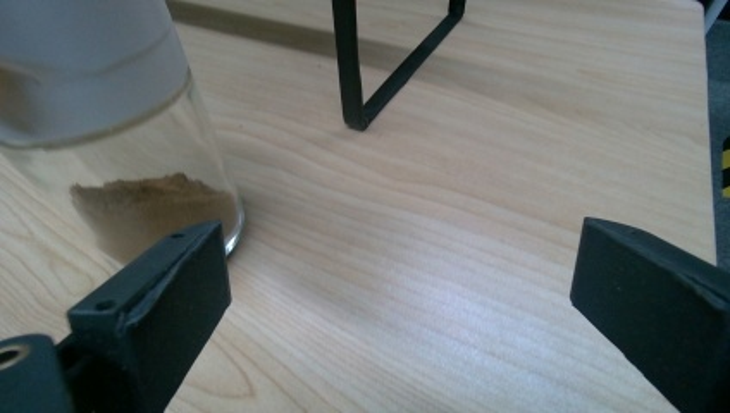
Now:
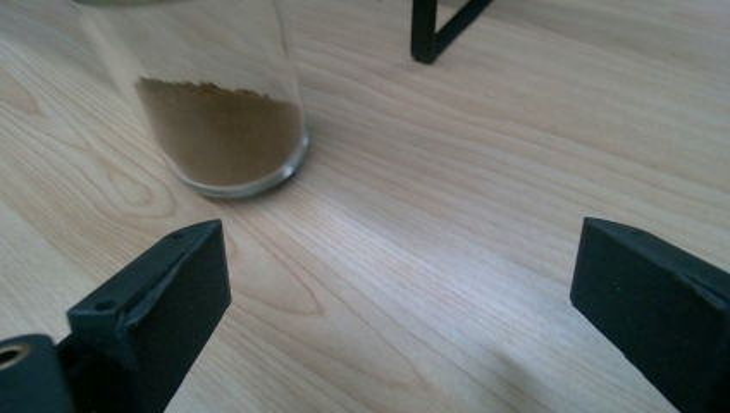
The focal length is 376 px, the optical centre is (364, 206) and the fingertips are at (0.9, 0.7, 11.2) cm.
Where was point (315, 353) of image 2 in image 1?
out of view
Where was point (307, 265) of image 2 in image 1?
[241, 347]
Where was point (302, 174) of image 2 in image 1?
[239, 252]
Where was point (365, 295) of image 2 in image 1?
[294, 372]
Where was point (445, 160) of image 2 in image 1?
[372, 230]
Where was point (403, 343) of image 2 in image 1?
out of view
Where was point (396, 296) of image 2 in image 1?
[325, 370]
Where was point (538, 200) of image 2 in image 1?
[455, 264]
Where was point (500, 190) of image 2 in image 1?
[420, 256]
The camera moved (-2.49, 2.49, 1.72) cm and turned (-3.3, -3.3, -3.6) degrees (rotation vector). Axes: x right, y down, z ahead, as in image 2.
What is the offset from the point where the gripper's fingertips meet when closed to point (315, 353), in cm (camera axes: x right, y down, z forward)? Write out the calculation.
Match in image 1: out of view, so can't triangulate
Estimated depth ≈ 13.2 cm
Right of the camera = (x − centre x) × depth / focal length = (315 − 364) × 13.2 / 376 = -1.7 cm
Down from the camera = (y − centre y) × depth / focal length = (353 − 206) × 13.2 / 376 = 5.2 cm
From the fingertips = (right, down, depth) − fingertips = (-1.7, 5.2, 13.2) − (0.9, 0.7, 11.2) = (-2.6, 4.5, 2.0) cm
Is that point where the fingertips would close? no
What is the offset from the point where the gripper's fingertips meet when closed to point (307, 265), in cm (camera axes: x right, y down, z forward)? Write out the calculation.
Match in image 1: (241, 347)
Lens distortion: small
Without the rotation = (241, 347) rotated by (3.3, 3.3, 3.6) degrees = (259, 314)
Shift in y = 314 − 265 = 49 px
Pixels from centre = 314 − 206 = 108 px
Depth = (focal length × move down − pixels from centre × move ahead) / shift = (376 × 2.49 − 108 × 1.72) / 49 = (936.24 − 185.76) / 49 = 750.48 / 49 = 15.3 cm
Right of the camera = (x − centre x) × depth / focal length = (307 − 364) × 15.3 / 376 = -2.3 cm
Down from the camera = (y − centre y) × depth / focal length = (265 − 206) × 15.3 / 376 = 2.4 cm
From the fingertips = (right, down, depth) − fingertips = (-2.3, 2.4, 15.3) − (0.9, 0.7, 11.2) = (-3.2, 1.7, 4.1) cm
Is that point where the fingertips would close? no
